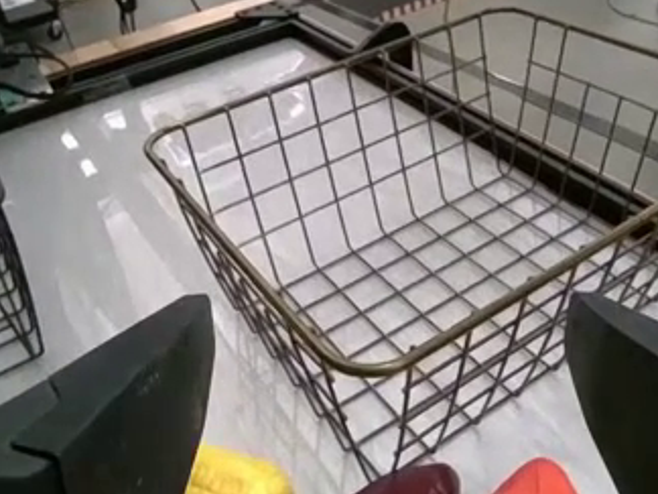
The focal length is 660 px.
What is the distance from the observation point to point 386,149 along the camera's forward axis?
578mm

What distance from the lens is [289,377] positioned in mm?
399

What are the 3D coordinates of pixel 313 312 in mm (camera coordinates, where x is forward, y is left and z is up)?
(434, 10, -42)

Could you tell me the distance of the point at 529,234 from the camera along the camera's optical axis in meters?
0.469

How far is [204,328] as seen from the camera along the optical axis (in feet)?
0.343

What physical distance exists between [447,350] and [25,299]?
0.271 meters

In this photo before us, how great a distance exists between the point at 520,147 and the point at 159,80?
430mm

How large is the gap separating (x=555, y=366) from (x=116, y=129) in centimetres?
48.9

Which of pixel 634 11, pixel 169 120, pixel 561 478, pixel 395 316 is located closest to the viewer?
pixel 561 478

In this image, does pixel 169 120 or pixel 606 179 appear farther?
pixel 169 120

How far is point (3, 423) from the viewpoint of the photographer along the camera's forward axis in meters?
0.066

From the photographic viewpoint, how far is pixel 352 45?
72.2cm

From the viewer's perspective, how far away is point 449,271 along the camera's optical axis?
45.1cm

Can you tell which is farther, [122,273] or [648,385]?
[122,273]

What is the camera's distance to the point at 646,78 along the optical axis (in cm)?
242.6

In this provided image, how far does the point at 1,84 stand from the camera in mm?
698

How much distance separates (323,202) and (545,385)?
0.231 m

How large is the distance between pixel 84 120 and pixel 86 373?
0.676m

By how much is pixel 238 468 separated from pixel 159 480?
0.231 metres

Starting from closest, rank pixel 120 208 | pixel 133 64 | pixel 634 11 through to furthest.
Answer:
1. pixel 120 208
2. pixel 133 64
3. pixel 634 11

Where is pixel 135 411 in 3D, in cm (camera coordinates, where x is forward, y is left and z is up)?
(7.9, 2.3, -1.9)

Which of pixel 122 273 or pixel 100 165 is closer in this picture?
pixel 122 273

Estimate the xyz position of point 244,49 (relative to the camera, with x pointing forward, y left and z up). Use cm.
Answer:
(78.8, 10.2, 23.9)
